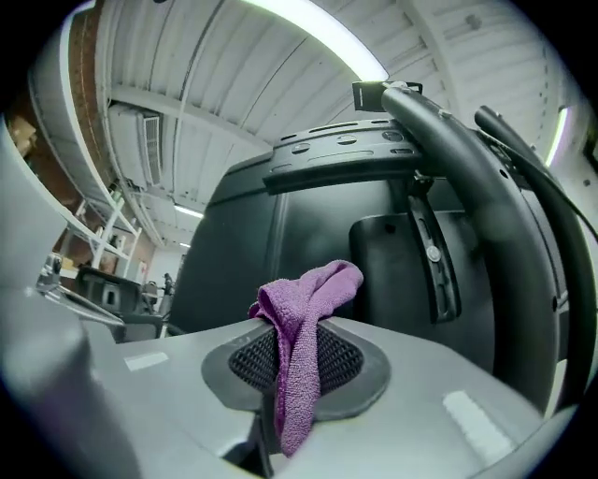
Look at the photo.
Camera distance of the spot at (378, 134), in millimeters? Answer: ~153 millimeters.
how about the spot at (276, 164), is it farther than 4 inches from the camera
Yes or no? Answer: Yes.
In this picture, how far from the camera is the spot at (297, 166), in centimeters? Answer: ~16.7 centimeters.
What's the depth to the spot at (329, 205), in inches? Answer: ~9.0 inches.
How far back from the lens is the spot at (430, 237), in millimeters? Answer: ~124 millimeters.
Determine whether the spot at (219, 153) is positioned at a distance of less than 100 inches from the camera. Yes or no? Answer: Yes.
